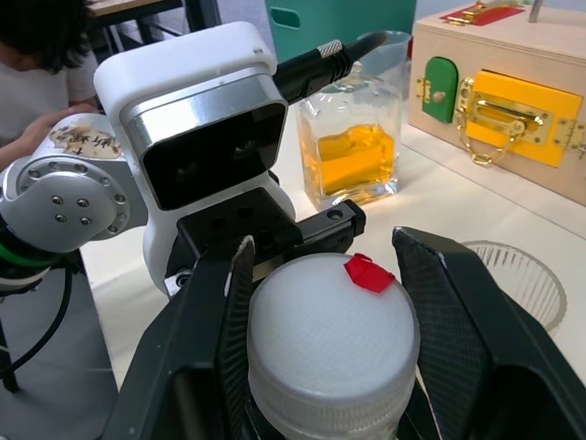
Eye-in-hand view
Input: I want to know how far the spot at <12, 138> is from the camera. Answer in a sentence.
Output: The camera sees the spot at <12, 138> at a depth of 34.6 inches.
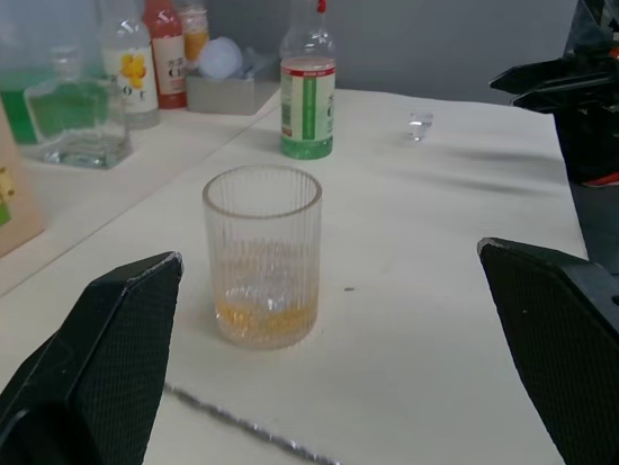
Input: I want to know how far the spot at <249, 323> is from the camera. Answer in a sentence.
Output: The camera sees the spot at <249, 323> at a depth of 10.3 inches.
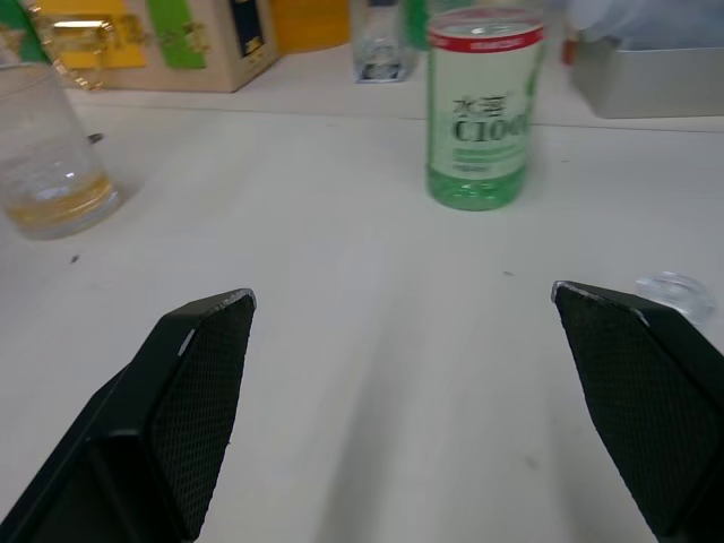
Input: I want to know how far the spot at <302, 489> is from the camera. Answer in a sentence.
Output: The camera sees the spot at <302, 489> at a depth of 6.1 inches.
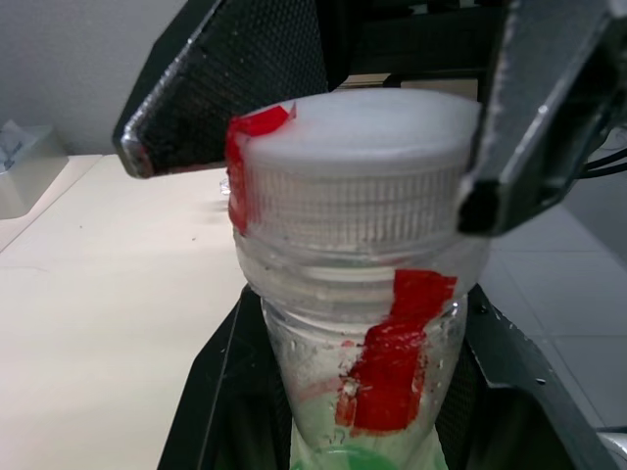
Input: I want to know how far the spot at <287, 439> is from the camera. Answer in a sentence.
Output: The camera sees the spot at <287, 439> at a depth of 2.5 inches.
